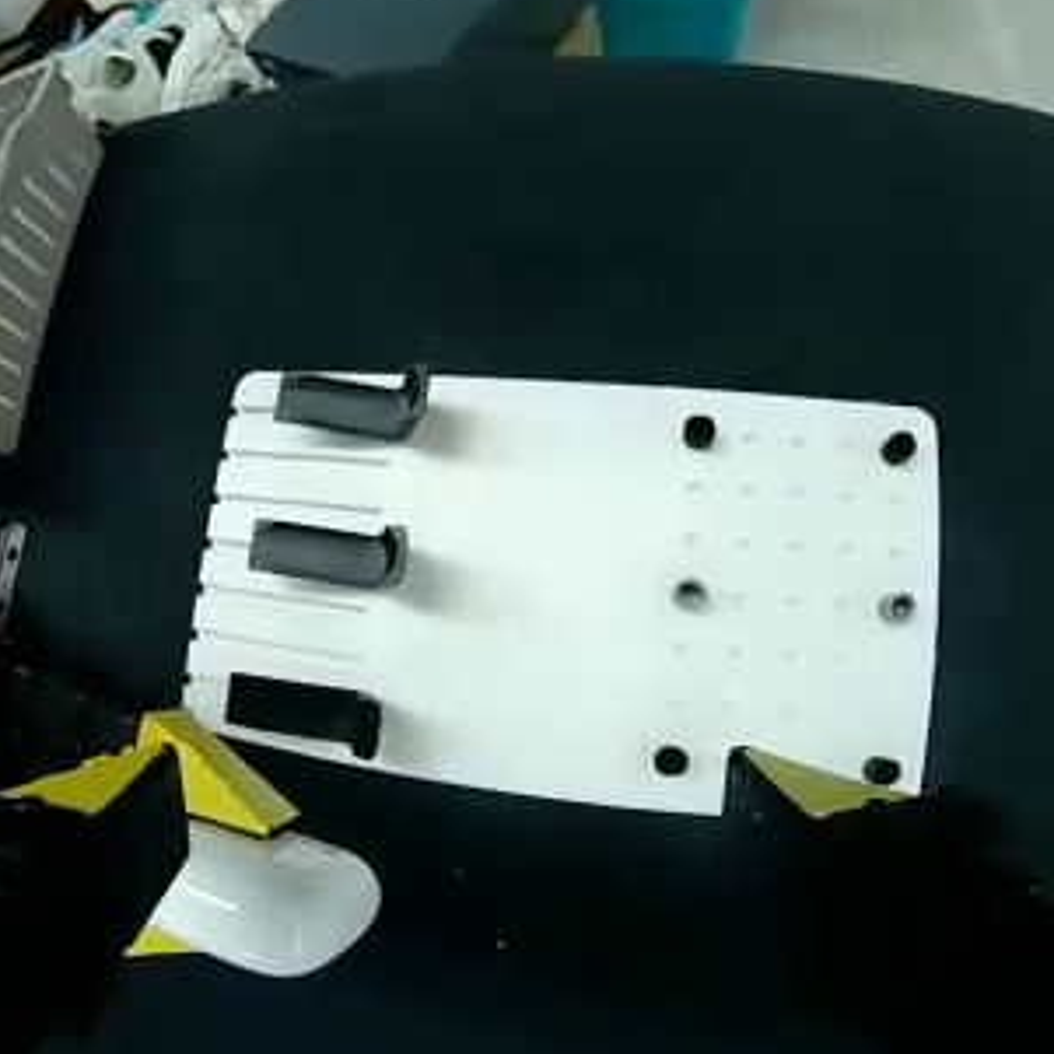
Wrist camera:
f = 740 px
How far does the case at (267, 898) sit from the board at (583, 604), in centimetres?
16.9
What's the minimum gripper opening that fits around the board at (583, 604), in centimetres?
16.1
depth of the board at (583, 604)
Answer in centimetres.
26.7
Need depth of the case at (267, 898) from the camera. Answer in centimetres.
12.4
